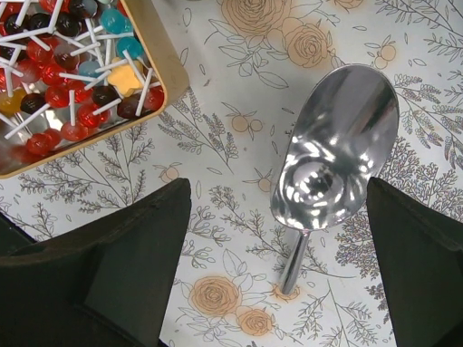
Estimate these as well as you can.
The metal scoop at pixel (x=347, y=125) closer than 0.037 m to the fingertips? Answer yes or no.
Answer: No.
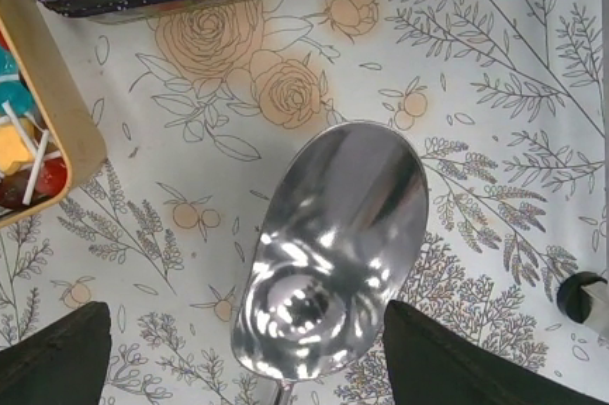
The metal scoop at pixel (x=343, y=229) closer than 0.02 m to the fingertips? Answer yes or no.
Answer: No.
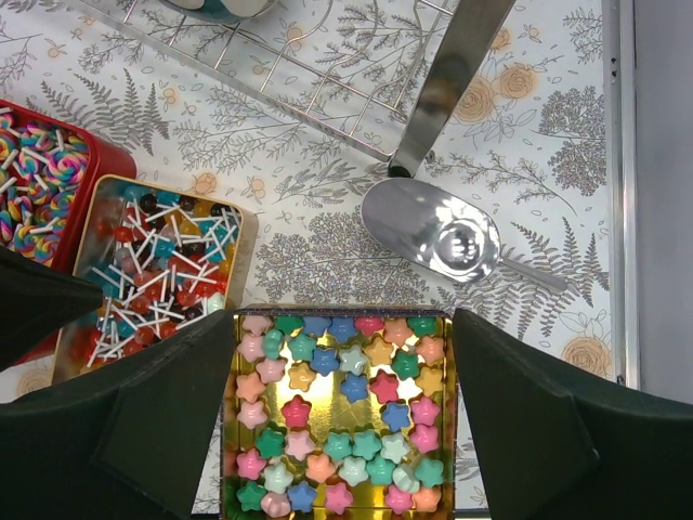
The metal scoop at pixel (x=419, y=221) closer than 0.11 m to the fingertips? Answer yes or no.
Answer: No.
